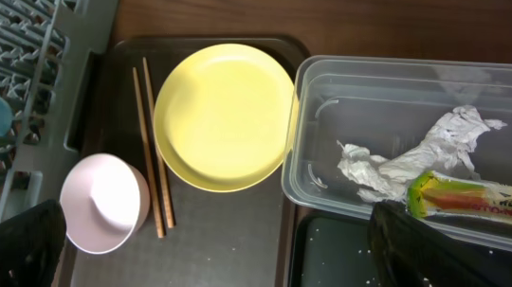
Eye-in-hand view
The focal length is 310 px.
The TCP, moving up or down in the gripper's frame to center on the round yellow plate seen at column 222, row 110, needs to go 9 cm down.
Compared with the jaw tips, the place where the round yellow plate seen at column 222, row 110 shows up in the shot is higher.
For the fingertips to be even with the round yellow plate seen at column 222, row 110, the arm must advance 30 cm.
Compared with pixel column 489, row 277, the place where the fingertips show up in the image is higher.
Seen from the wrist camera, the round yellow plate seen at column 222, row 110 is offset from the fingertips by 1 cm to the right.
